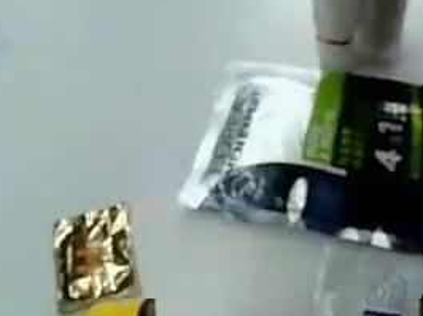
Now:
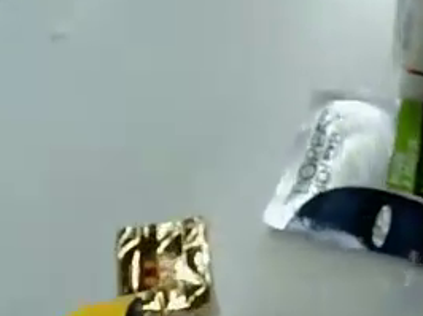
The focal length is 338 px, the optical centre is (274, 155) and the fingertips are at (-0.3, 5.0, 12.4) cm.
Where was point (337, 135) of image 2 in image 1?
[253, 112]
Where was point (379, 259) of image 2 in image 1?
[296, 234]
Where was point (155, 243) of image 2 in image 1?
[85, 231]
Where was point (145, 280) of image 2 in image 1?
[77, 268]
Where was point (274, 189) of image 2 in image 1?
[189, 170]
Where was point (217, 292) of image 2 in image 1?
[139, 274]
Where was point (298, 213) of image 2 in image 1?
[212, 192]
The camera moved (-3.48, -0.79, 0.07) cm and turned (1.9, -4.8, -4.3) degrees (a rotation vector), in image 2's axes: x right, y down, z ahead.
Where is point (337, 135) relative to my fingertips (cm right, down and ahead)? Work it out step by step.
Match in image 1: (253, 112)
Lens distortion: small
Corrected for the turn = (253, 112) rotated by (-1.9, 4.8, 4.3) degrees = (284, 123)
Parallax in x = 284 - 337 = -53 px
Pixels from centre = 284 - 274 = 10 px
Depth = (focal length * move right - pixels from centre * move ahead) / parallax = (338 * (-3.48) - 10 * 0.07) / (-53) = (-1176.24 - 0.7) / (-53) = -1176.94 / (-53) = 22.2 cm
Right of the camera = (x - centre x) * depth / focal length = (337 - 274) * 22.2 / 338 = 4.1 cm
Down from the camera = (y - centre y) * depth / focal length = (135 - 155) * 22.2 / 338 = -1.3 cm
From the fingertips = (right, down, depth) - fingertips = (4.1, -1.3, 22.2) - (-0.3, 5.0, 12.4) = (4.4, -6.3, 9.8) cm
Would the fingertips close on that exact spot? no
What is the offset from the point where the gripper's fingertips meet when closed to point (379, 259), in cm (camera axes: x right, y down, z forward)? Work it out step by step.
Match in image 1: (296, 234)
Lens distortion: too large to triangulate
Estimated depth ~ 17.4 cm
Right of the camera ~ 5.8 cm
Down from the camera ~ 5.7 cm
From the fingertips = (right, down, depth) - fingertips = (5.8, 5.7, 17.4) - (-0.3, 5.0, 12.4) = (6.1, 0.7, 5.0) cm
Would the fingertips close on that exact spot? no
